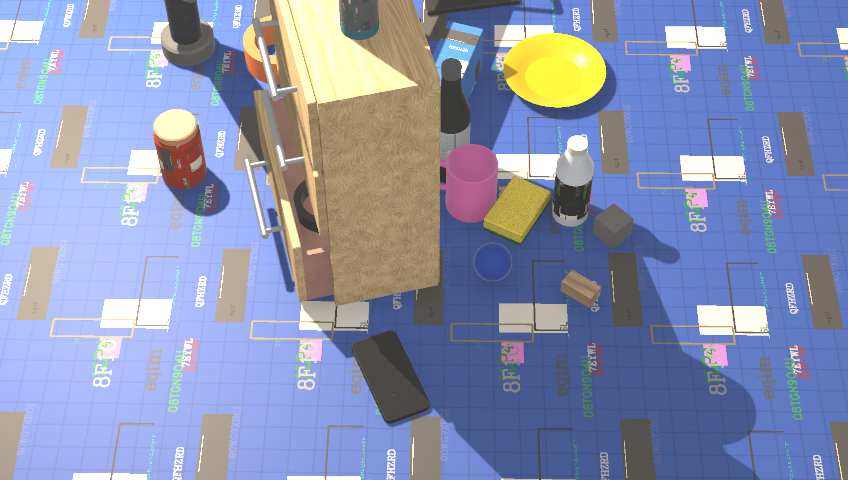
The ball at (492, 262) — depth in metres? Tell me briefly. It's roughly 2.21 metres from the lens.
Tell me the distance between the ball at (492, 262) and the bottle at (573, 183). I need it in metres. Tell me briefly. Around 0.17 metres, point to point.
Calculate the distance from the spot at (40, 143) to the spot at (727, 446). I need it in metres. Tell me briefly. Approximately 1.17 metres.
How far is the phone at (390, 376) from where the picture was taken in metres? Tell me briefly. The phone at (390, 376) sits about 2.14 metres away.
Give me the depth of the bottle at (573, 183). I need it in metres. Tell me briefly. Around 2.23 metres.
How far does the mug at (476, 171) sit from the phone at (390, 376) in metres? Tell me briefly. About 0.38 metres.
